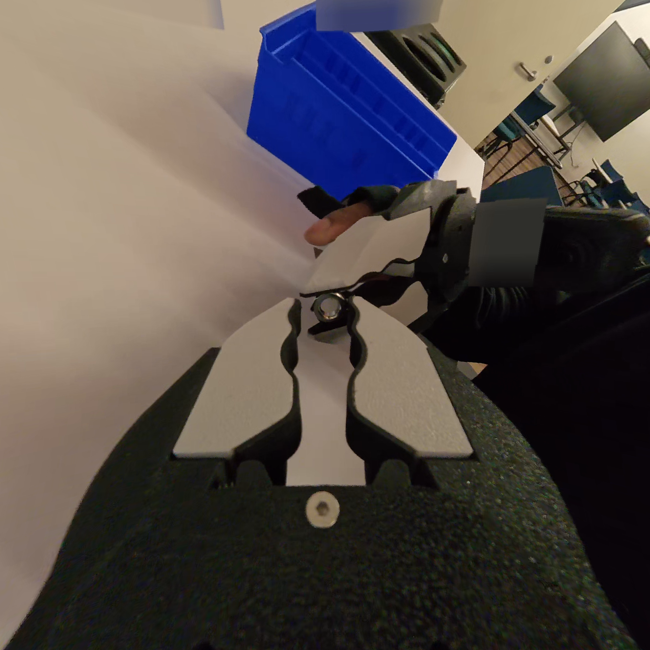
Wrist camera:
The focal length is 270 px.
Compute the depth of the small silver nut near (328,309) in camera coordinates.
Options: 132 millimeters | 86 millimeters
132 millimeters
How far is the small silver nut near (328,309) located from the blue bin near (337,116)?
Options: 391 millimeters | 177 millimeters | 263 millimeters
263 millimeters
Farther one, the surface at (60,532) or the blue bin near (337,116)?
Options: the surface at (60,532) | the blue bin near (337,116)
the blue bin near (337,116)
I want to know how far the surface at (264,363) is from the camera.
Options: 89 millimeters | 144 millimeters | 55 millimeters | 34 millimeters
89 millimeters
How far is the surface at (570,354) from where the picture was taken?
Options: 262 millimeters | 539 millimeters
262 millimeters
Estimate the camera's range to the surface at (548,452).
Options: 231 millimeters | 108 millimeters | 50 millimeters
231 millimeters
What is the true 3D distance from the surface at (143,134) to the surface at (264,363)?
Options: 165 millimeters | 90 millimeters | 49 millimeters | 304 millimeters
304 millimeters
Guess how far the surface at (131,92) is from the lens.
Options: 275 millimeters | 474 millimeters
275 millimeters
